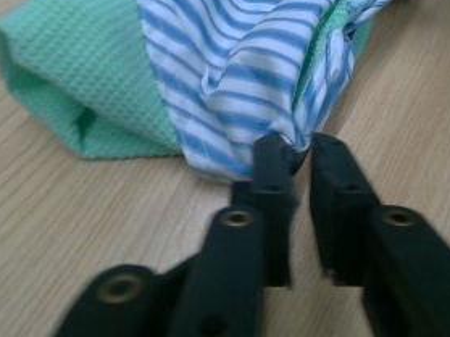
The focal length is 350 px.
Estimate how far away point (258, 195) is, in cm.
7.5
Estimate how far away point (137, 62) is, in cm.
10.7
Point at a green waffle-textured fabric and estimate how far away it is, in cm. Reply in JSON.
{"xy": [68, 47], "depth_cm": 10.0}
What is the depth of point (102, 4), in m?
0.103
